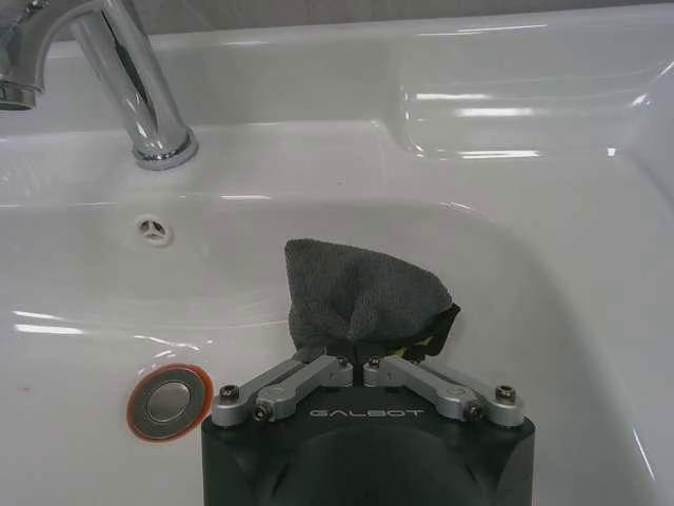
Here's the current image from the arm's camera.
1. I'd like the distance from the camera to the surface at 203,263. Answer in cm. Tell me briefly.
From the viewpoint of this photo, the surface at 203,263 is 32.4cm away.
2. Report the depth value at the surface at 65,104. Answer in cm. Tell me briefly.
In camera coordinates, the surface at 65,104 has a depth of 34.5cm.
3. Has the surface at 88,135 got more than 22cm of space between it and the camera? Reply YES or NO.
YES.
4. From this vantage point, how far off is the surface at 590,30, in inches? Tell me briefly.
The surface at 590,30 is at a depth of 10.9in.
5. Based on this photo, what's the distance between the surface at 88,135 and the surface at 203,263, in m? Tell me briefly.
A straight line from the surface at 88,135 to the surface at 203,263 would be 0.161m long.
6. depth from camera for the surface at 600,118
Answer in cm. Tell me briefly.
The estimated depth of the surface at 600,118 from the camera is 29.4cm.
